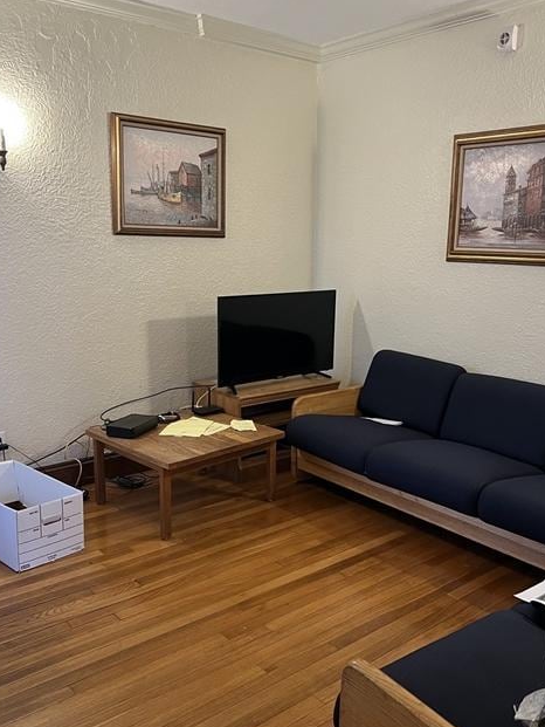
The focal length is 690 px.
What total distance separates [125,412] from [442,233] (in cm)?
216

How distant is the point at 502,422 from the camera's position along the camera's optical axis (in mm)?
3474

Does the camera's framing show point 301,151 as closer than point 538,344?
No

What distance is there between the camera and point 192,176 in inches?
165

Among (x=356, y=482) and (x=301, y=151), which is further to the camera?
(x=301, y=151)

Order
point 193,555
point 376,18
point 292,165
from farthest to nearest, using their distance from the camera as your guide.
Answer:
1. point 292,165
2. point 376,18
3. point 193,555

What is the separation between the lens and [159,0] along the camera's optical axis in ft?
12.2

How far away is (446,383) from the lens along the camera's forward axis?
384 cm

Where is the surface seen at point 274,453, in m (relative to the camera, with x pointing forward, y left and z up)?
(3.75, -0.01, -0.49)

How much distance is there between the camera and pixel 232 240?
4.44 m

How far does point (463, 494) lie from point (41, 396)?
228 cm

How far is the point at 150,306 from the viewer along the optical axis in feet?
13.5

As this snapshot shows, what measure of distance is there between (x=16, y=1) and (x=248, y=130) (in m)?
1.51

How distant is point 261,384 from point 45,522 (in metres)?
1.65

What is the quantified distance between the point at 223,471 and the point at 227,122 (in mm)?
2174

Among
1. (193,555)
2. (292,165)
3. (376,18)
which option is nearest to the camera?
(193,555)

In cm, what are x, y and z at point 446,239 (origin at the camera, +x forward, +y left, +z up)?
(403, -102, 73)

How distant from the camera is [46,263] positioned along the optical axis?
3697 mm

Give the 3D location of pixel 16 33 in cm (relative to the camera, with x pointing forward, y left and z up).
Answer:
(345, 127, 164)

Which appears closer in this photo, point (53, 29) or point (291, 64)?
point (53, 29)

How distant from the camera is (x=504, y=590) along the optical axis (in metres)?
2.89

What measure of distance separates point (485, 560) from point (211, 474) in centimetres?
177

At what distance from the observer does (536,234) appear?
3.57m
